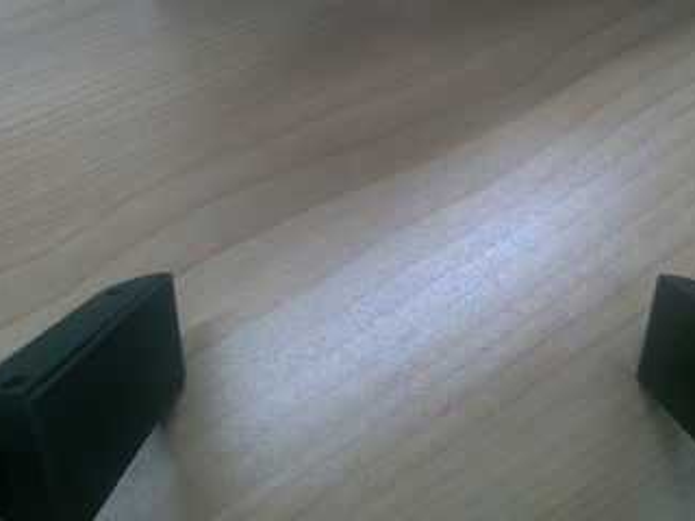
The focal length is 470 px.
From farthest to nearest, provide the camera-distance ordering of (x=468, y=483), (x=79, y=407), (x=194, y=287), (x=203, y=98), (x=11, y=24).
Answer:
(x=11, y=24) → (x=203, y=98) → (x=194, y=287) → (x=468, y=483) → (x=79, y=407)

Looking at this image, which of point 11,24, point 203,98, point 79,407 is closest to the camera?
point 79,407

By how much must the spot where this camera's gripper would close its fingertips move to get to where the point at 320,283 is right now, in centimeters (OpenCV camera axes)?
(-2.3, 0.0, 2.5)

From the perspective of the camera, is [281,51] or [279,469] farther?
[281,51]

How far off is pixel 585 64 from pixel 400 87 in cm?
7.2

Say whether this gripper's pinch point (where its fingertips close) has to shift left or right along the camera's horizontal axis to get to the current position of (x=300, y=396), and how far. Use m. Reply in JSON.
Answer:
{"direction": "left", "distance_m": 0.027}

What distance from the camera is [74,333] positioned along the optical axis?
7.3 cm

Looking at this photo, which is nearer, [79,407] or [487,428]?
[79,407]

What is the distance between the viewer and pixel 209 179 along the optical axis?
15.6cm

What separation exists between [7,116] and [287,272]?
0.122 m

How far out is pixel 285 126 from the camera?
16.5 centimetres

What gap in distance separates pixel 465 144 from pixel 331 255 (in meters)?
0.062

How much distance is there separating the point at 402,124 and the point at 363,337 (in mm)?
78

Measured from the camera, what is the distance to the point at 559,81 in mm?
171

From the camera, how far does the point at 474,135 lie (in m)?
0.161

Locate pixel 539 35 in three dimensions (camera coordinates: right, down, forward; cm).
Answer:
(7.7, -9.0, 18.3)

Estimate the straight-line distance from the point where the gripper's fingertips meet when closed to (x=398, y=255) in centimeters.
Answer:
3.0

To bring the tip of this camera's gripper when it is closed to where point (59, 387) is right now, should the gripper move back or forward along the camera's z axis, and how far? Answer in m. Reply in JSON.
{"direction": "back", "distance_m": 0.048}

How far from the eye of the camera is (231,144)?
162 mm

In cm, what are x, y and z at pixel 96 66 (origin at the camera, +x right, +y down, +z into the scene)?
(-9.6, -7.4, 18.2)

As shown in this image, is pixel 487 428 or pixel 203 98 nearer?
pixel 487 428

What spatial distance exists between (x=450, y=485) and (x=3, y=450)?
90mm

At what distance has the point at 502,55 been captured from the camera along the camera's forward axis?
179mm

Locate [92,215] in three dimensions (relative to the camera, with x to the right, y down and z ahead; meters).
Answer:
(-0.080, -0.014, 0.151)

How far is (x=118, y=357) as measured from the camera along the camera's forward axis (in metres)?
0.077

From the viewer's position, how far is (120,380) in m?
0.077

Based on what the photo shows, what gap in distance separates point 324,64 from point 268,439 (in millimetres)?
135
